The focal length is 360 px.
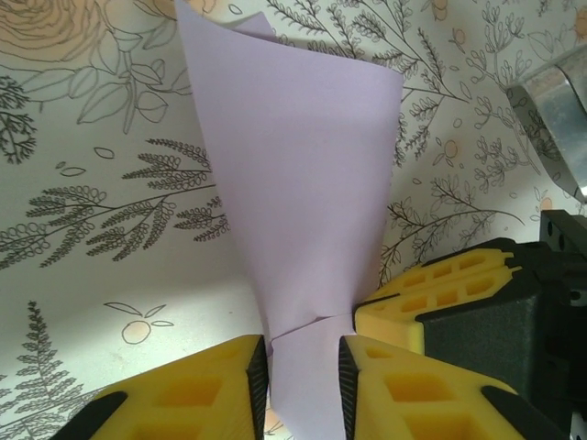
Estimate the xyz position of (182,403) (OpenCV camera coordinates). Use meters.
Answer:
(-0.023, 0.037, 0.071)

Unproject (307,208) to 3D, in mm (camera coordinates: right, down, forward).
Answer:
(4, -5, 138)

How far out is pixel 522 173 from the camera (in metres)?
0.21

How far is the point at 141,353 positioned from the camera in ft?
0.39

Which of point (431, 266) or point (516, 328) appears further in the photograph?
point (431, 266)

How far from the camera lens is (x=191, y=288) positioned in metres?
0.12

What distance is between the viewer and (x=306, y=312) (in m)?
0.14

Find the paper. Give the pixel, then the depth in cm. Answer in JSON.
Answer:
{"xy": [303, 183], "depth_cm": 13.6}

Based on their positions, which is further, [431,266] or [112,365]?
[431,266]

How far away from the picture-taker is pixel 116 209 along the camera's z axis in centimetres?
11.1

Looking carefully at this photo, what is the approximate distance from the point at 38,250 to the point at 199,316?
0.175 feet

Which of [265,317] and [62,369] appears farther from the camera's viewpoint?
[265,317]

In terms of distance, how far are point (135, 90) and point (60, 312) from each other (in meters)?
0.07

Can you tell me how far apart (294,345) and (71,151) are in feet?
0.34

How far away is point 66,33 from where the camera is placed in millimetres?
101

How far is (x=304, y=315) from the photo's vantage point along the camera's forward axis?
14.3cm

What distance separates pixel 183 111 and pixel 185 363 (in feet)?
0.26

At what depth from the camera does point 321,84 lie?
135 millimetres
